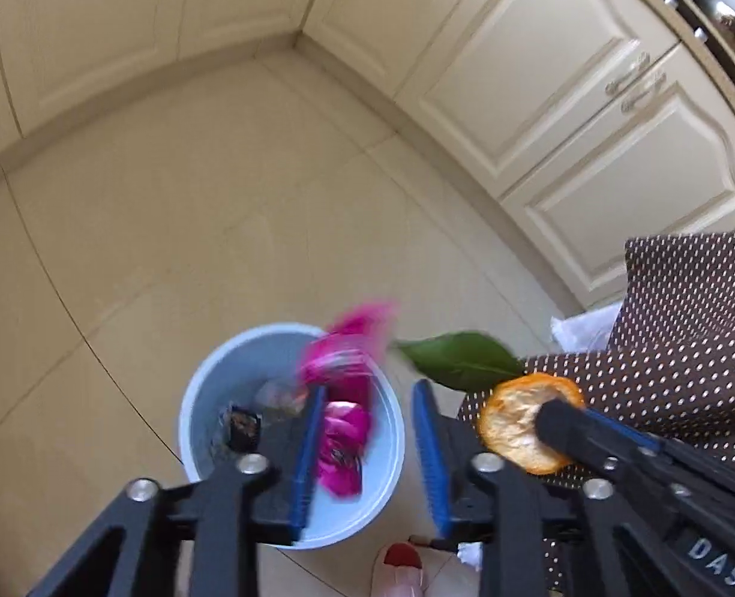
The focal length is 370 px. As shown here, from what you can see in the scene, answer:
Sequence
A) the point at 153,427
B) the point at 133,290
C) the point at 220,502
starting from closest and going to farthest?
1. the point at 220,502
2. the point at 153,427
3. the point at 133,290

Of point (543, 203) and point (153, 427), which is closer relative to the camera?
point (153, 427)

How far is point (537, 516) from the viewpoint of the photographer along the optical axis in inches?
2.27

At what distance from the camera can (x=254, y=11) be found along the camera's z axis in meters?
0.732

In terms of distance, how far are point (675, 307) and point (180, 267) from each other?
2.561 feet

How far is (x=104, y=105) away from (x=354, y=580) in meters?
1.151

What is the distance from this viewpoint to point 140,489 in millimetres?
61

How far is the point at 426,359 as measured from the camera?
153 mm

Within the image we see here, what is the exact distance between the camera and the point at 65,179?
0.566 meters

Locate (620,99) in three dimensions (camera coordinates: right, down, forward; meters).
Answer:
(0.537, -0.424, 0.564)

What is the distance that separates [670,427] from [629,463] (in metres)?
0.237

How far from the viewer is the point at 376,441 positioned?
435mm

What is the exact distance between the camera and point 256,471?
73 millimetres

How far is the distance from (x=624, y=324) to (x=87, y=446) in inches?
32.64

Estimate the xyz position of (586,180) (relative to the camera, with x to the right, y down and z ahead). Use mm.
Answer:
(521, -280, 737)

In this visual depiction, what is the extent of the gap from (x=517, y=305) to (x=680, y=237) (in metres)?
0.612

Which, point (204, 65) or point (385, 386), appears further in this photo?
point (204, 65)

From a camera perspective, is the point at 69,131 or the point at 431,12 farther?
the point at 431,12

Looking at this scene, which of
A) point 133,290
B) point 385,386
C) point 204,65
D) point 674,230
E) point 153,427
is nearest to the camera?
point 385,386

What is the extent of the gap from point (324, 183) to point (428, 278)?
0.329m

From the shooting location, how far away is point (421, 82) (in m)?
0.850

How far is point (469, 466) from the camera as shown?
0.075 m

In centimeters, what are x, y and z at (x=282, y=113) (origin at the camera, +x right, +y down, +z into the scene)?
(-22.3, -48.9, 87.4)
